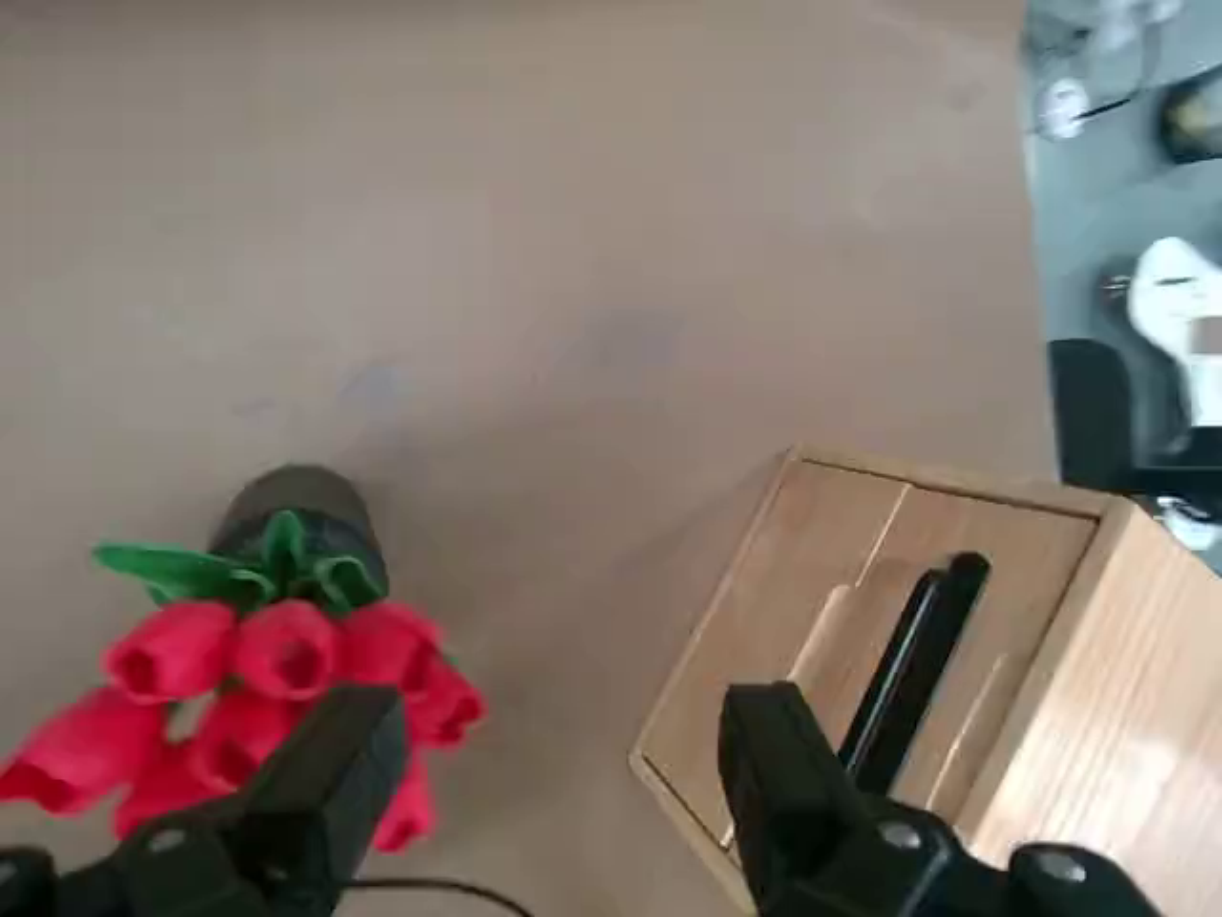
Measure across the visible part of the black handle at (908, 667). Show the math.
Physical size ≈ 4.0 cm
Endpoints: (883, 655), (939, 681)
Apparent size = √((939 − 883)² + (681 − 655)²) = 62 px
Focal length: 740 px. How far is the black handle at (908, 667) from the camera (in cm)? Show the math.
Depth = focal length × physical size / apparent size = 740 × 4.0 / 62 = 47.7 cm
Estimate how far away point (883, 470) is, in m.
0.586
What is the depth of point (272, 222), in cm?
52.1
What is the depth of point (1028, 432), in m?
0.823
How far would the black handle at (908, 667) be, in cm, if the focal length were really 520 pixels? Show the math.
Depth = focal length × physical size / apparent size = 520 × 4.0 / 62 = 33.5 cm
